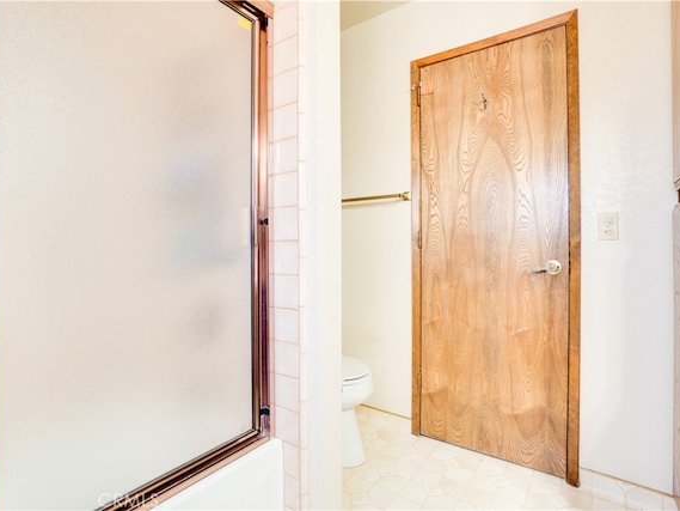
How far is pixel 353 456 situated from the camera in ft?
5.68

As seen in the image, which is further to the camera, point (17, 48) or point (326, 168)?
point (326, 168)

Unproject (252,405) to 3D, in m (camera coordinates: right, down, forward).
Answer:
(-0.25, 0.44, 1.10)

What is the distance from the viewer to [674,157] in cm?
132

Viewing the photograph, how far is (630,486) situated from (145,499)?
1.73 metres

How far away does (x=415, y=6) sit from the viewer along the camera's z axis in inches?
77.3

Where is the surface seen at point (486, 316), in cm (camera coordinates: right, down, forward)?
(71, 29, 177)

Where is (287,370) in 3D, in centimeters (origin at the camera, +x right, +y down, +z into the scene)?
(-15, 34, 111)

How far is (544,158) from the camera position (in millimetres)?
1614

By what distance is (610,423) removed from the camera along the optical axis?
1.48 metres

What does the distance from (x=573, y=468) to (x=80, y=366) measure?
182 centimetres

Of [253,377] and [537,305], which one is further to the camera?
[537,305]

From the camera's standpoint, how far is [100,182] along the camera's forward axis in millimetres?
793

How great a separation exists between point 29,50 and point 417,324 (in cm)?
178

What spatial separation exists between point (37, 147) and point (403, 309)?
1687 millimetres

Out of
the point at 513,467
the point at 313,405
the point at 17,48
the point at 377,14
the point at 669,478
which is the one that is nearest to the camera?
the point at 17,48

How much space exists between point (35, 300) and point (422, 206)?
1626 mm

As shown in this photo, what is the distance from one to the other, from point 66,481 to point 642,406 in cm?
185

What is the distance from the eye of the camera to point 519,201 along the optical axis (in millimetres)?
1675

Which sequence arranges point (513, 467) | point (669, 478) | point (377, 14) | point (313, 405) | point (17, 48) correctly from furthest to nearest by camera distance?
1. point (377, 14)
2. point (513, 467)
3. point (669, 478)
4. point (313, 405)
5. point (17, 48)

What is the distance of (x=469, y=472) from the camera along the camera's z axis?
5.44 ft

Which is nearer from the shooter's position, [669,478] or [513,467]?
[669,478]

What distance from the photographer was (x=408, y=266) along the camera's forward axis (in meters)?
2.02
